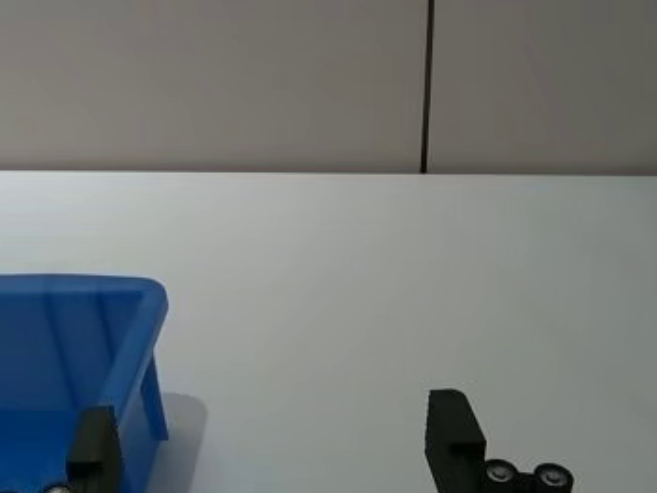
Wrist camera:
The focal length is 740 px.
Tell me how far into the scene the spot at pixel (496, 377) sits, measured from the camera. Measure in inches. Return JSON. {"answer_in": 14.2}
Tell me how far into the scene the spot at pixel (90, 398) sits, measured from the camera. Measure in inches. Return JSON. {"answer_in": 12.9}
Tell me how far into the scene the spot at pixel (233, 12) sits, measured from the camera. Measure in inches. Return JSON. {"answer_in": 19.3}
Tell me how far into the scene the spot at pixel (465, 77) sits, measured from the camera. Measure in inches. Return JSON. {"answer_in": 19.9}
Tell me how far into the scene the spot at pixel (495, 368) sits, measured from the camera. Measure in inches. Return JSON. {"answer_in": 14.4}
